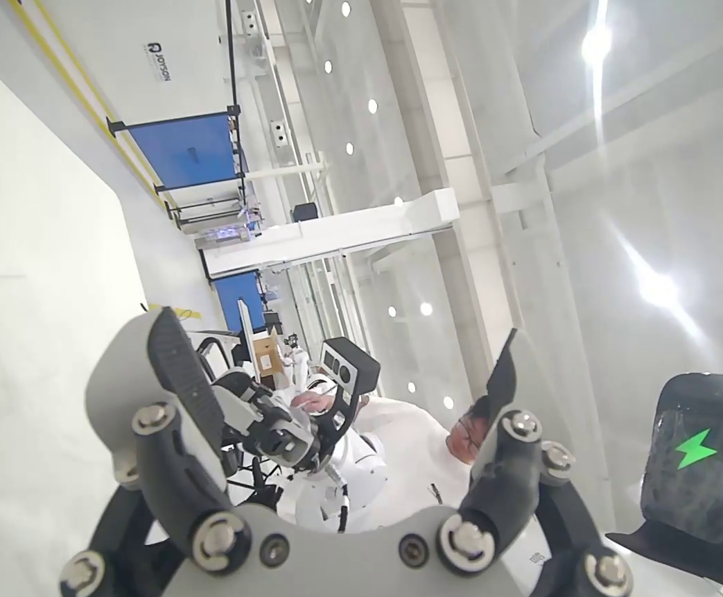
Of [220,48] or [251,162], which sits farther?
[251,162]

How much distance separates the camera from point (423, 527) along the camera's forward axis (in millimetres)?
61

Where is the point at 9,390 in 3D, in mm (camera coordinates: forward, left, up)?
(254, 308, -79)

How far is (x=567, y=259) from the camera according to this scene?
12.207 ft

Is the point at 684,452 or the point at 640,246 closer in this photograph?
the point at 684,452

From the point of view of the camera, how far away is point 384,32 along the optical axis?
4583 millimetres

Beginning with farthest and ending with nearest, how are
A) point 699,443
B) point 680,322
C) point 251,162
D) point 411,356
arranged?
point 411,356 → point 251,162 → point 680,322 → point 699,443

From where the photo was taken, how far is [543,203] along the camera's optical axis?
3.853 metres

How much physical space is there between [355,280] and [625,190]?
4.179 m

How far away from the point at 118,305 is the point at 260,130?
18.384ft

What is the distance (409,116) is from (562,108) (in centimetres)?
199.3

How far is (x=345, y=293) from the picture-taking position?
6333 mm

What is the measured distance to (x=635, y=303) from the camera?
10.372ft

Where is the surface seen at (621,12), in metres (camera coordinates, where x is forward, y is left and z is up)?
(2.665, -2.154, 2.377)

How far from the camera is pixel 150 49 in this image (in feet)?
7.385

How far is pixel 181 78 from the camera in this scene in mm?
2573

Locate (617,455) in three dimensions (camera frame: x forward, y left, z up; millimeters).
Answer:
(3541, -2815, -1723)

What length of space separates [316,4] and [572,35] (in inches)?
159.23

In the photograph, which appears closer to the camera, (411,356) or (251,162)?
(251,162)

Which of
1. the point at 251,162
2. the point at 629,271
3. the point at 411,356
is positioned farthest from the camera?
the point at 411,356

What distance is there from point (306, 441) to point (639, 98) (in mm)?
3865

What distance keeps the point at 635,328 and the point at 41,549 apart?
4150 millimetres

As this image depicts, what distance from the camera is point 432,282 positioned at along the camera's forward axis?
5131mm
